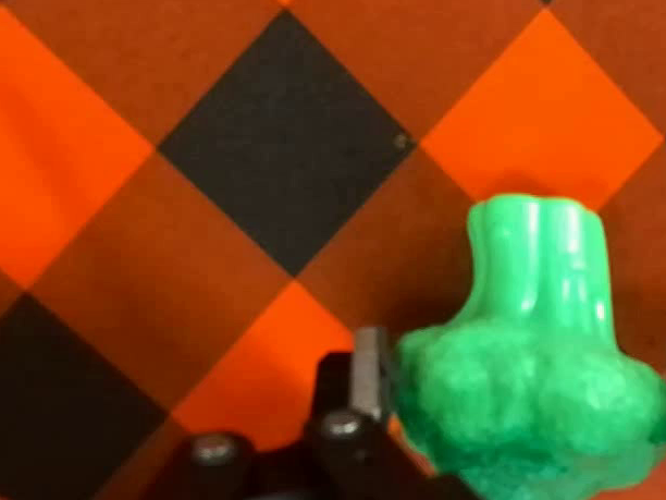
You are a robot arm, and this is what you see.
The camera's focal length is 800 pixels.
[INFO] the broccoli near x=541, y=354 observed depth (metres): 0.140
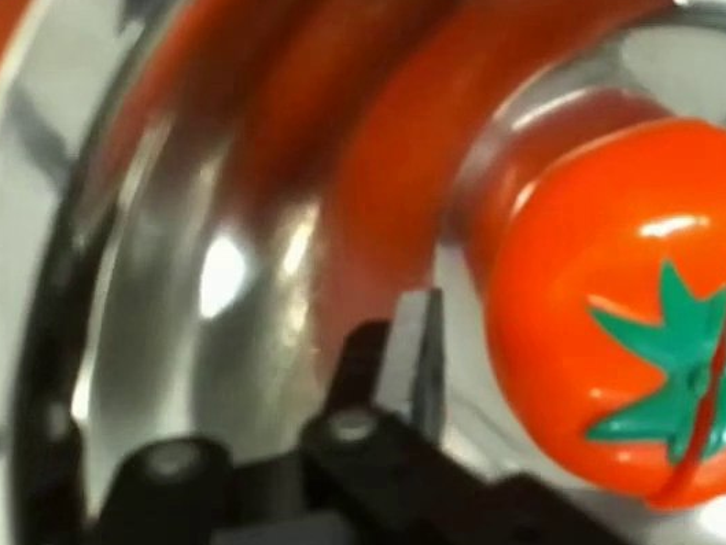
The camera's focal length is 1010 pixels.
[INFO] point x=579, y=372 observed depth (metres): 0.145
